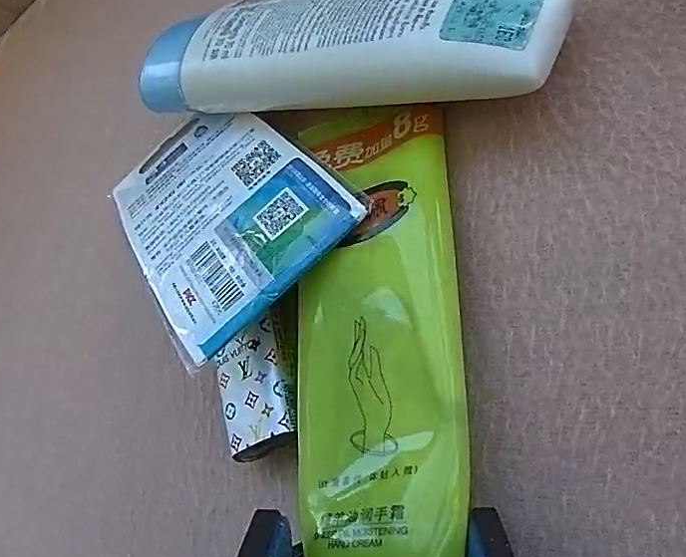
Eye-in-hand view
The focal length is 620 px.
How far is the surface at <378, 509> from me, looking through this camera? 0.113 metres
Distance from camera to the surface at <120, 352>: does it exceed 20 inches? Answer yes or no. no
